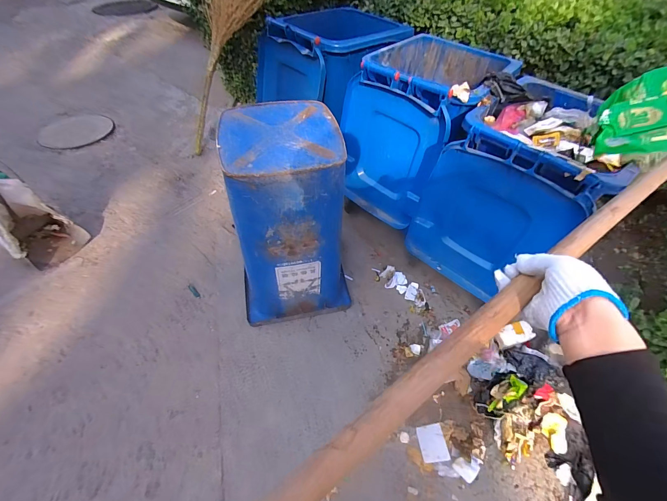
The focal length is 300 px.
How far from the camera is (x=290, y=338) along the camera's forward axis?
161.9cm

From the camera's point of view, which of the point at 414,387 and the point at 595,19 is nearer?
the point at 414,387

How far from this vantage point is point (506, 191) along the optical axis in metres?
1.12

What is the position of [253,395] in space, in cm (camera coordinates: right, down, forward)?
(-38.1, 69.2, 144.0)

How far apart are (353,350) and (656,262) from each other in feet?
6.38

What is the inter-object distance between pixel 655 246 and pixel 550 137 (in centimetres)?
163.2

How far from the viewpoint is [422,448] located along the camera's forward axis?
1.32m

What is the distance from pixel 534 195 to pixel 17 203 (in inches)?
104.78

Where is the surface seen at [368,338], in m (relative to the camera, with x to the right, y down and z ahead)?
(0.190, 0.477, 1.628)

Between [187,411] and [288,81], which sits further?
[288,81]

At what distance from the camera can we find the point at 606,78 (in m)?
1.49

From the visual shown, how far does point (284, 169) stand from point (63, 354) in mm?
1579

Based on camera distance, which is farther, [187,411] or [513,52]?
[513,52]

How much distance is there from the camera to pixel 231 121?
1126mm

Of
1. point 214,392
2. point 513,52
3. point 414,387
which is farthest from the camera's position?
point 513,52

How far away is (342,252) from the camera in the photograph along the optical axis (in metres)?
2.00

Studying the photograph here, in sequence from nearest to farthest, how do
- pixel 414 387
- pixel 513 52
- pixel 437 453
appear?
1. pixel 414 387
2. pixel 437 453
3. pixel 513 52

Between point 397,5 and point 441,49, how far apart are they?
0.54 m

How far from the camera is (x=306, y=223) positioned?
3.850 ft

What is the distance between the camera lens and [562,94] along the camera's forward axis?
4.292ft

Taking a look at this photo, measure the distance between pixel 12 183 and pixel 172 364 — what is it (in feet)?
4.45

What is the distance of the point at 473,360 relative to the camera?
154.9cm

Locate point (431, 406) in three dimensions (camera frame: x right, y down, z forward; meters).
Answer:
(0.461, 0.737, 1.421)
